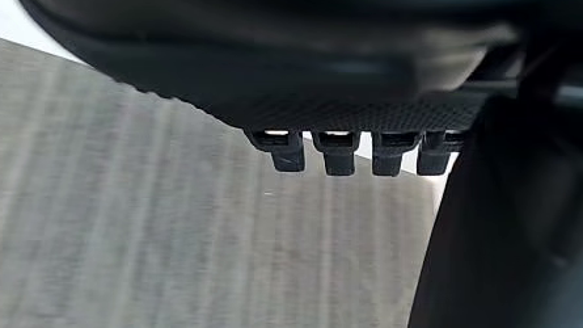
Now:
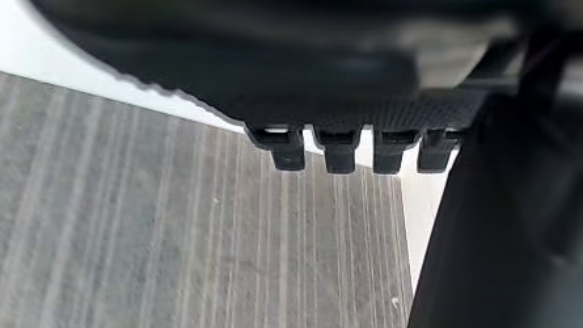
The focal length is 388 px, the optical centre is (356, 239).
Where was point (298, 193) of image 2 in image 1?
[340, 192]
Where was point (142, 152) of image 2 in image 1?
[206, 146]
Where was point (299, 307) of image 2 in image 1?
[339, 297]
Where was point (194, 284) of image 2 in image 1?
[248, 268]
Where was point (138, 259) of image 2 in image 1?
[201, 242]
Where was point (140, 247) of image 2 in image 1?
[203, 231]
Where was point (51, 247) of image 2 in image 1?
[128, 226]
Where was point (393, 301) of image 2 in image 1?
hidden
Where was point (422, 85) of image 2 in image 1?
on the gripper
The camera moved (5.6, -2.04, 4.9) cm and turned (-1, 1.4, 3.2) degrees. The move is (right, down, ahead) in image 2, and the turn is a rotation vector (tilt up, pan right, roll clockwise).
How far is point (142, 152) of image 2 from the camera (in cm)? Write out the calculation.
In image 1: (206, 146)
Lens distortion: small
Without the rotation = (206, 146) rotated by (1, -1.4, -3.2) degrees = (189, 147)
Shift in x = 189 - 142 = 47 px
Pixels from centre = 189 - 356 = -167 px
Depth = (focal length * move right - pixels from centre * move ahead) / shift = (388 * 5.6 - (-167) * 4.9) / 47 = (2172.8 - (-818.3)) / 47 = 2991.1 / 47 = 63.6 cm
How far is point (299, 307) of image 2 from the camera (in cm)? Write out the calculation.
In image 1: (339, 297)
Lens distortion: small
Without the rotation = (339, 297) rotated by (1, -1.4, -3.2) degrees = (333, 291)
Shift in x = 333 - 299 = 34 px
Pixels from centre = 333 - 356 = -23 px
Depth = (focal length * move right - pixels from centre * move ahead) / shift = (388 * 5.6 - (-23) * 4.9) / 34 = (2172.8 - (-112.7)) / 34 = 2285.5 / 34 = 67.2 cm
